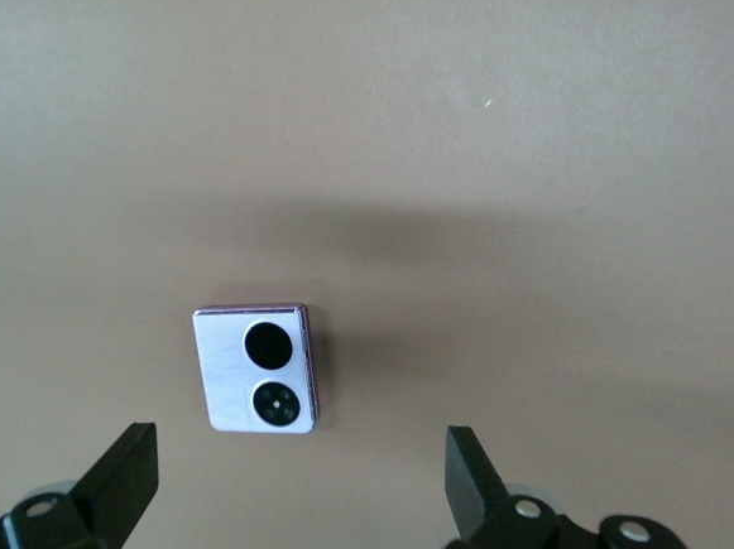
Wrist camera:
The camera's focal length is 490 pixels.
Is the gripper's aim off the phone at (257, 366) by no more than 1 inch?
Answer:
No.
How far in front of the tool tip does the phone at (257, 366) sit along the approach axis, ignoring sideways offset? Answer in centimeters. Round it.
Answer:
15 centimeters or so.
